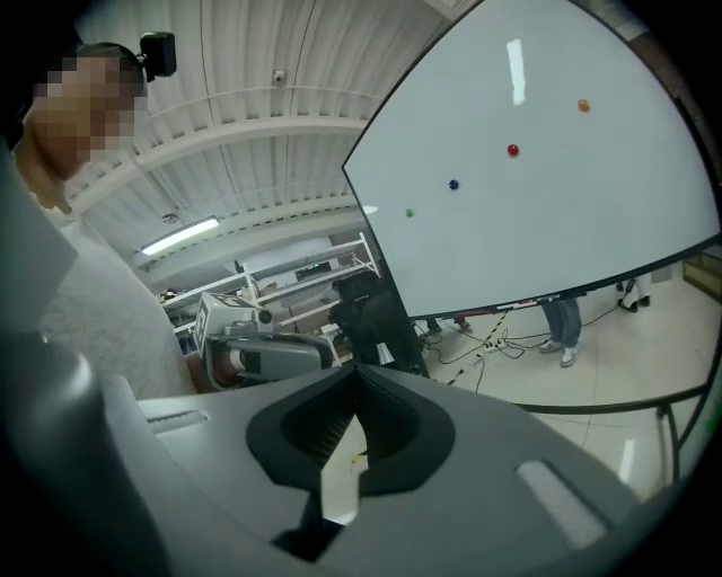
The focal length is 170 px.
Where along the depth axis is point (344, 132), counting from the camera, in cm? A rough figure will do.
153 centimeters

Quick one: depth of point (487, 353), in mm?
1361 millimeters

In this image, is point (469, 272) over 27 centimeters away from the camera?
yes

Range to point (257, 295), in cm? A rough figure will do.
217 centimeters

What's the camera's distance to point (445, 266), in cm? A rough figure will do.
59 centimeters

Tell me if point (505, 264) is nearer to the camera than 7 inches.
no

